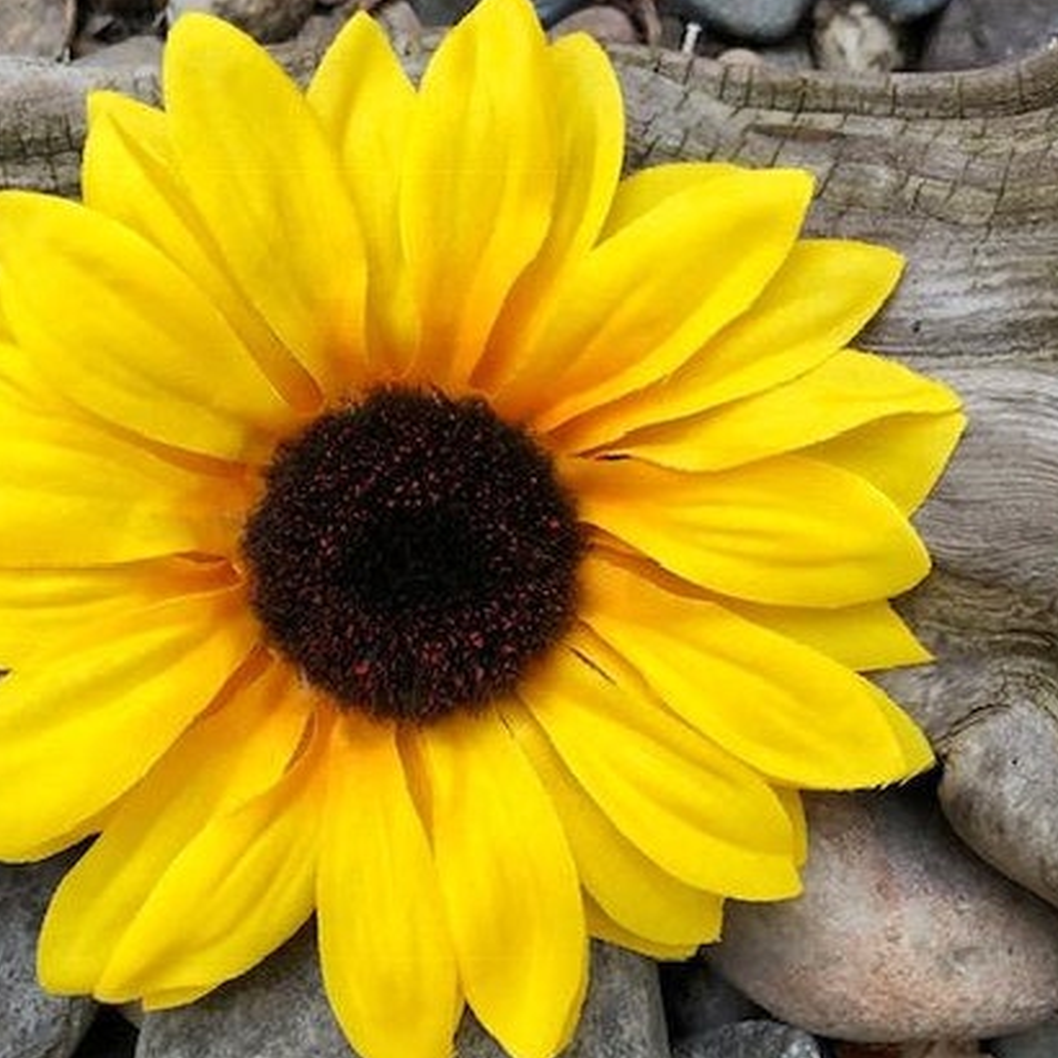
Input: How wide is the flower disc florets where the fingers would close on it?
Output: approximately 39 mm
Input: From where this photo was taken, how far away is the flower disc florets?
Output: approximately 381 mm
